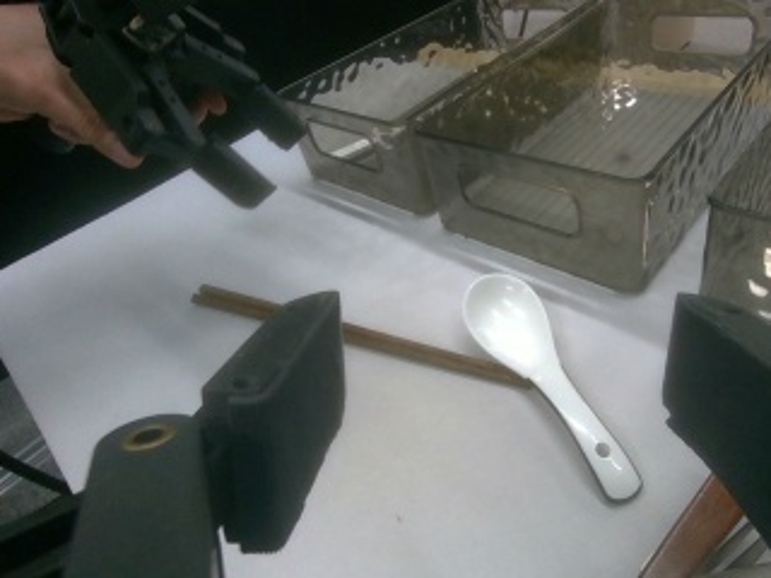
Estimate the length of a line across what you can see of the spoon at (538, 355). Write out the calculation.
Physical size ~ 12.8 cm
Edge pixels: (478, 283), (640, 477)
Size in the image = sqrt((640 - 478)**2 + (477 - 283)**2) = 253 px
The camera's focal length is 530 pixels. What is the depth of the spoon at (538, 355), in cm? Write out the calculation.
Depth = focal length * physical size / size in the image = 530 * 12.8 / 253 = 26.8 cm
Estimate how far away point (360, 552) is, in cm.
21.9
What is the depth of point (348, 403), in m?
0.278
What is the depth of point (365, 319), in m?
0.323
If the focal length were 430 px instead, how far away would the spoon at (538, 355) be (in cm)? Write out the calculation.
Depth = focal length * physical size / size in the image = 430 * 12.8 / 253 = 21.8 cm
